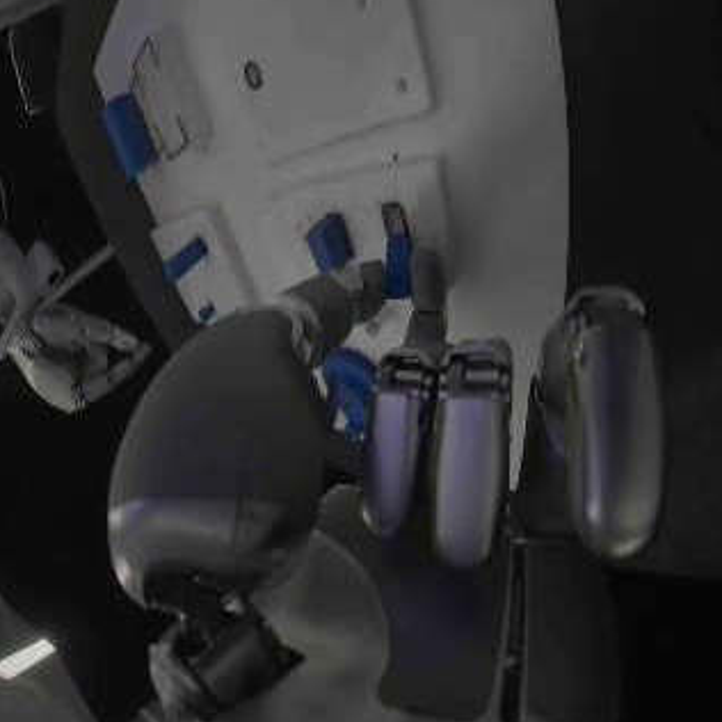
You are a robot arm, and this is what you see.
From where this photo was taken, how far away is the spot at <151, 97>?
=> 16.1 cm.
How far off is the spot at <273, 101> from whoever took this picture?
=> 13.4 cm.
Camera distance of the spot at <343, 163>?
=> 14.6 cm.
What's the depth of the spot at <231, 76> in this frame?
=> 13.5 cm.
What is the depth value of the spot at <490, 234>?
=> 13.1 cm.
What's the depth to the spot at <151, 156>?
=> 21.6 cm.
